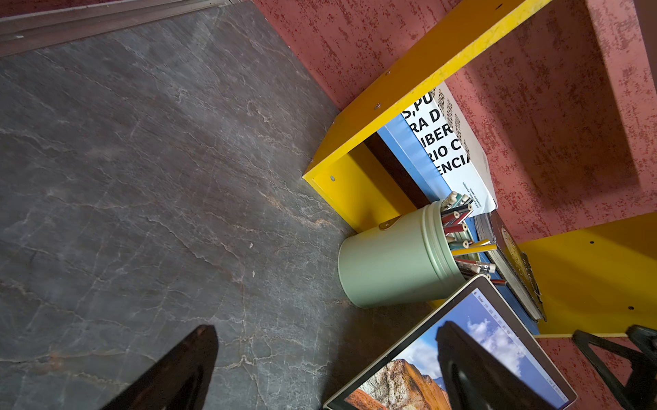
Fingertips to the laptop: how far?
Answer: 7.4 inches
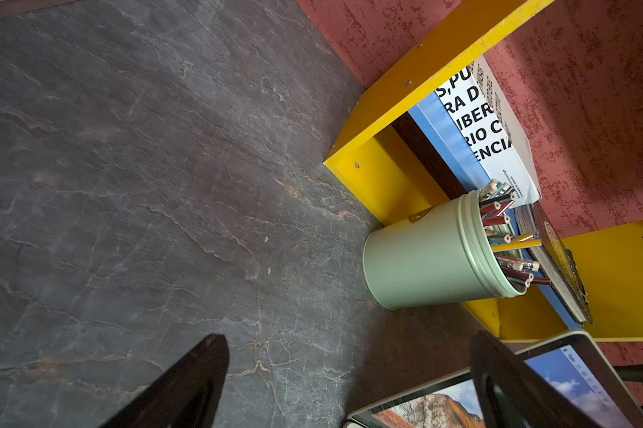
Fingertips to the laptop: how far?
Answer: 6.1 inches
